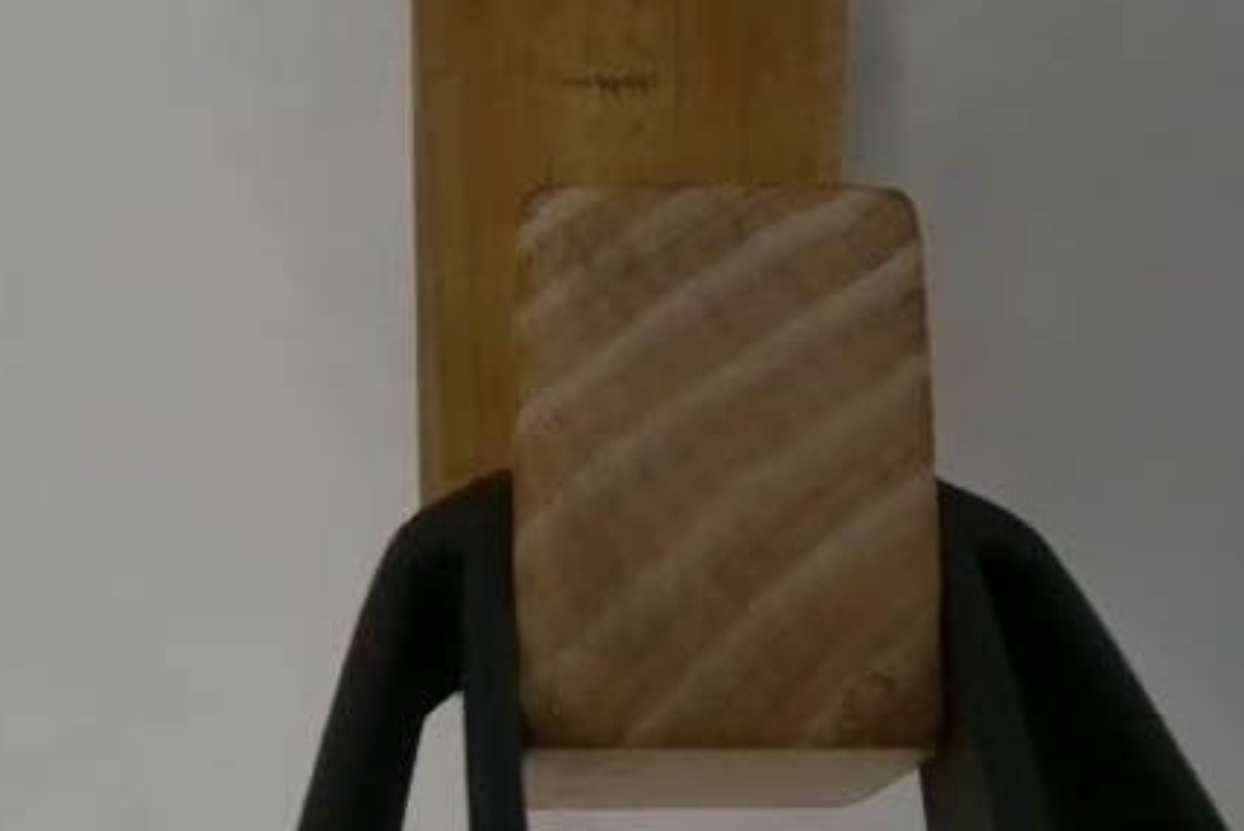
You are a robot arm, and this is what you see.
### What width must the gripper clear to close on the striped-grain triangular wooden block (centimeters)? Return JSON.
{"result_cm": 2.4}

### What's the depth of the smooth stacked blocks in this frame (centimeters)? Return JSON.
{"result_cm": 12.7}

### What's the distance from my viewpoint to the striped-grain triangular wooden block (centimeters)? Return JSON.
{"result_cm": 10.9}

